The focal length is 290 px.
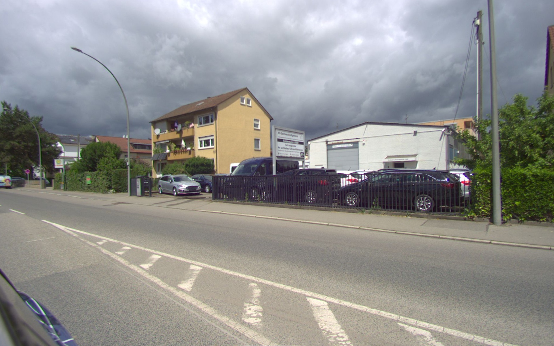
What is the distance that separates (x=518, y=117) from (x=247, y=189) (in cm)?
1037

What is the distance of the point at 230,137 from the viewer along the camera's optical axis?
115 feet

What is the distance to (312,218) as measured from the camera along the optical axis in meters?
9.71

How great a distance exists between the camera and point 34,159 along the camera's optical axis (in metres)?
46.0

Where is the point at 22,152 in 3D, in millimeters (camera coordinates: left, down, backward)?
(38540, -2856, -44254)

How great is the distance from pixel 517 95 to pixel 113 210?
16.0 metres

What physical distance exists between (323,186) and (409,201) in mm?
3212

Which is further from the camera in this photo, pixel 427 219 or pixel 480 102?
pixel 480 102

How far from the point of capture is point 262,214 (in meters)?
10.9

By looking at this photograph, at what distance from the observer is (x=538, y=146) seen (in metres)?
8.61

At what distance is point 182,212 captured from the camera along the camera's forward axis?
494 inches

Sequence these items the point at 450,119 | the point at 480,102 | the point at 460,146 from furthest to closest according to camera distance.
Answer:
the point at 450,119, the point at 460,146, the point at 480,102

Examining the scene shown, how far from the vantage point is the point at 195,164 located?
1240 inches

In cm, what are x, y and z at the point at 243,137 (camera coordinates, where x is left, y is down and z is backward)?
(377, -433, -3681)

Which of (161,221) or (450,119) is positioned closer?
(161,221)

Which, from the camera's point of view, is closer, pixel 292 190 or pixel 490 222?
pixel 490 222

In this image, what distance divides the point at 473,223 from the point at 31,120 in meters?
59.1

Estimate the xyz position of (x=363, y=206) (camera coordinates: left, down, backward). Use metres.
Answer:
(-3.76, 1.40, -11.94)

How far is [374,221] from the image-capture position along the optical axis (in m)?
8.99

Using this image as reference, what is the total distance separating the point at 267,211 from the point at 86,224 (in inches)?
249

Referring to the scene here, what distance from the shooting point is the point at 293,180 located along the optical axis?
40.5 feet

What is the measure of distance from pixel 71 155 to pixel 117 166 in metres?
63.1

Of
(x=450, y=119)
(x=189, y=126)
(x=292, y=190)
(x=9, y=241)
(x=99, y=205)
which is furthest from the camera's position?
(x=450, y=119)
